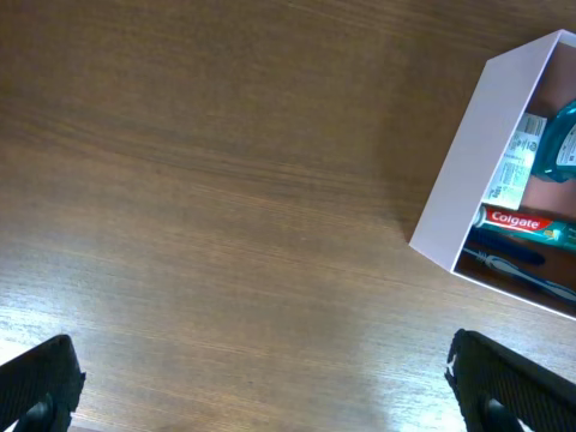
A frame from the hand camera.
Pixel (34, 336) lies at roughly 400 mm from the camera.
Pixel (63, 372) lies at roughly 86 mm from the camera.
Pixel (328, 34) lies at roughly 365 mm from the camera.
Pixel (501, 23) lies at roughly 369 mm from the camera.
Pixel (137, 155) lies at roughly 376 mm from the camera.
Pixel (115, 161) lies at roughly 376 mm from the camera.
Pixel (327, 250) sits 396 mm from the camera.
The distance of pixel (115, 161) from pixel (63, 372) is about 325 mm.
